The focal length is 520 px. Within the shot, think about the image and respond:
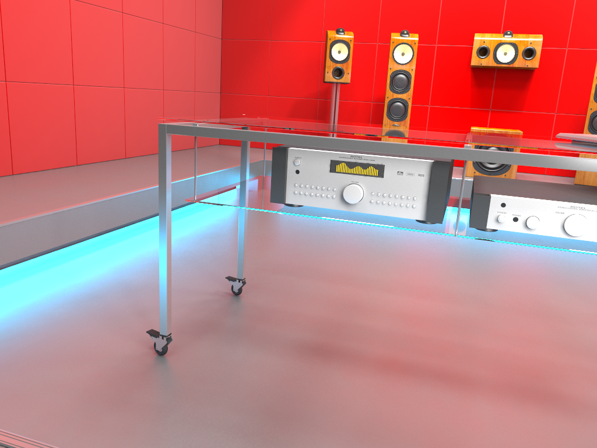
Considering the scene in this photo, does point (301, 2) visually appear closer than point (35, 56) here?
No

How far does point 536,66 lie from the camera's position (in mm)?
3945

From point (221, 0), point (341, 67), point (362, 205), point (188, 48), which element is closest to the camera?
point (362, 205)

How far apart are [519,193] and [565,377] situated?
68 cm

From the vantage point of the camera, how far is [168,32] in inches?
161

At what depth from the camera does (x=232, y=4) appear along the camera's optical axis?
4830 millimetres

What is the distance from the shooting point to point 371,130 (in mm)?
1317

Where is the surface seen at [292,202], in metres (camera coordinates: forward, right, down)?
(1.32, -0.02, -0.05)

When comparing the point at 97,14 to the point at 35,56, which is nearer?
the point at 35,56

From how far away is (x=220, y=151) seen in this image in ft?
15.1

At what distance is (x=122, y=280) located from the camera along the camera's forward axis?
2099mm

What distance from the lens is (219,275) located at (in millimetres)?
2225

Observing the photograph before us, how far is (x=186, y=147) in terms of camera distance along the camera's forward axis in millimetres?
4579

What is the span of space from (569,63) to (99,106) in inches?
140

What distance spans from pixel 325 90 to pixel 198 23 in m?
1.25

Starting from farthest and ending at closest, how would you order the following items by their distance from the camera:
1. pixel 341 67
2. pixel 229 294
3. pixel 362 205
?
pixel 341 67, pixel 229 294, pixel 362 205

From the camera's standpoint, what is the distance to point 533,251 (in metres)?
2.89

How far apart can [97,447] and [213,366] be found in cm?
42

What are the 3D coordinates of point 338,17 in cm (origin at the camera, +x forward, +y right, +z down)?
(455, 35, -181)

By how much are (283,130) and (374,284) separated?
117 inches

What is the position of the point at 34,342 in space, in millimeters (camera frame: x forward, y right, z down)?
(1560, -798, 356)

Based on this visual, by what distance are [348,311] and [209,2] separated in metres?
3.70
